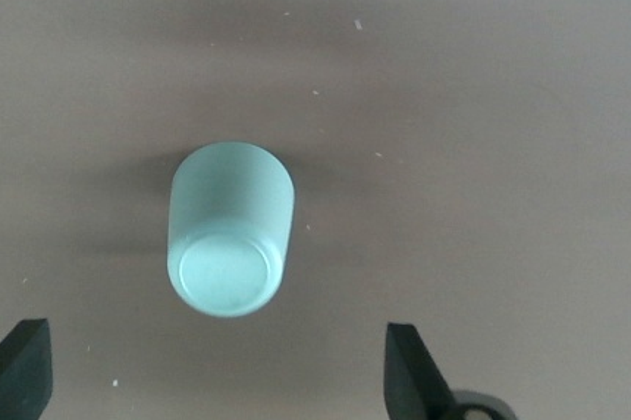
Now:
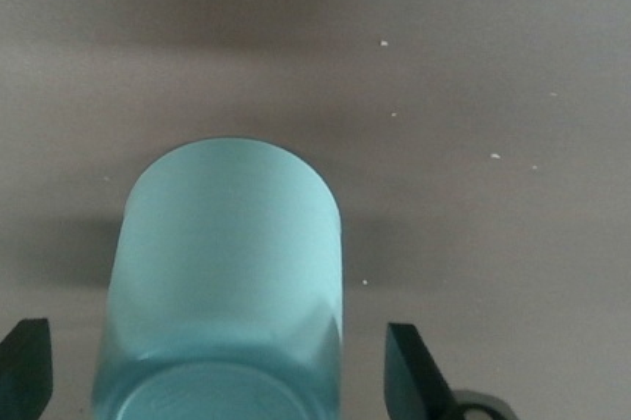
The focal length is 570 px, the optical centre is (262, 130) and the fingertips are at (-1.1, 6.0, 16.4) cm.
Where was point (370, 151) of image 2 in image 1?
[318, 151]
